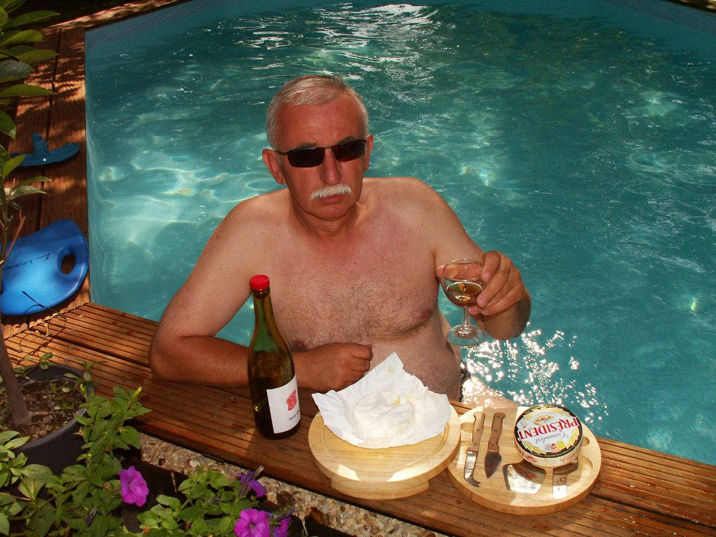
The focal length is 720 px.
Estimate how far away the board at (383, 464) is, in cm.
120.6
